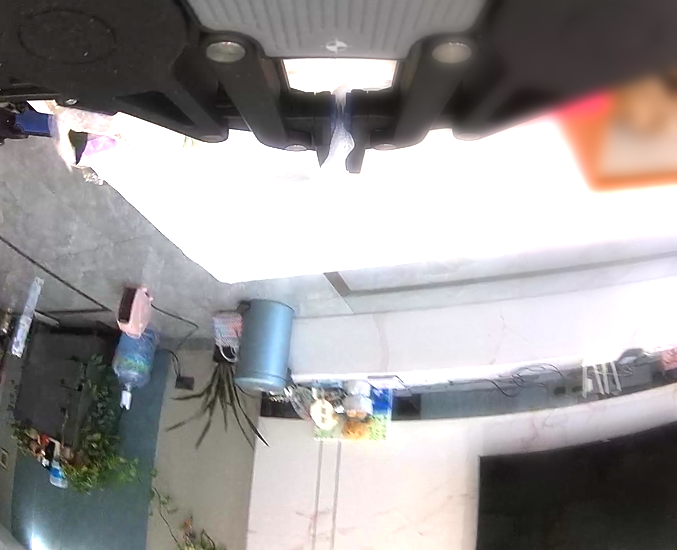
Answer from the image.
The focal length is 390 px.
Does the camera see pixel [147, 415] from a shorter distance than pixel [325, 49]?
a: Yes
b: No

b

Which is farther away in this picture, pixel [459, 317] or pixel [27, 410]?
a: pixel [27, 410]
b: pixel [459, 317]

a

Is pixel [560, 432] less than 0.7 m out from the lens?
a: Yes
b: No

b

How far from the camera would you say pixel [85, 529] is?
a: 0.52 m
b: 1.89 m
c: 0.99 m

b

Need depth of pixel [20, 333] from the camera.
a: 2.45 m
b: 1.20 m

a

